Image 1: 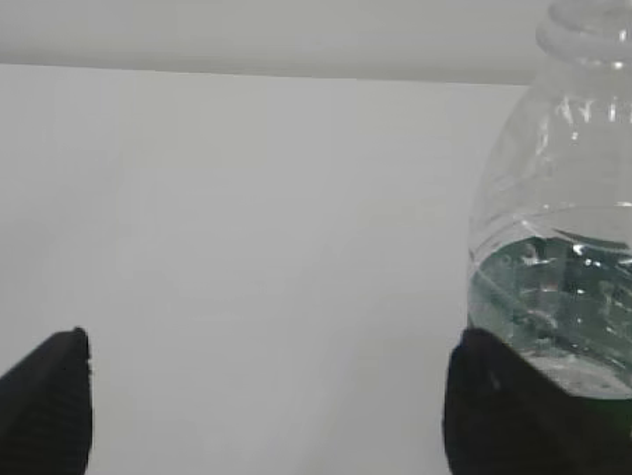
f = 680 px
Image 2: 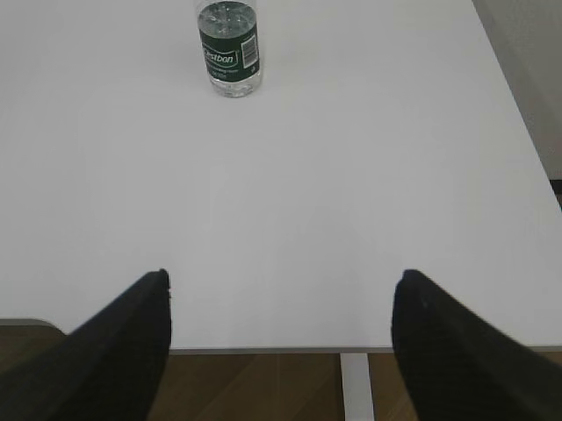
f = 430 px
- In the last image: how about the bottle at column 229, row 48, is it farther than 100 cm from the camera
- no
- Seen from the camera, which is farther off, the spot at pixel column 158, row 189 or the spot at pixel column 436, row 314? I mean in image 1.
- the spot at pixel column 158, row 189
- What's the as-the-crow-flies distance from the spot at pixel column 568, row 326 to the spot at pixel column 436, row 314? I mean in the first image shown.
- It comes to 13.8 cm.
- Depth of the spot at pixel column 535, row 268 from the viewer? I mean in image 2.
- Maybe 35.3 cm.
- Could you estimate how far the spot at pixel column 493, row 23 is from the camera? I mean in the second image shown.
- It's roughly 76.8 cm from the lens.
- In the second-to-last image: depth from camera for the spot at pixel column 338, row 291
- 31.8 cm.
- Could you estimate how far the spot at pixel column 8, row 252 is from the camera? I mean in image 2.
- The camera is 36.6 cm from the spot at pixel column 8, row 252.
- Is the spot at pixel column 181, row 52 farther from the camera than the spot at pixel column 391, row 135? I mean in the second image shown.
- yes
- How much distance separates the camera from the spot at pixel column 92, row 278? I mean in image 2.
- Maybe 35.3 cm.
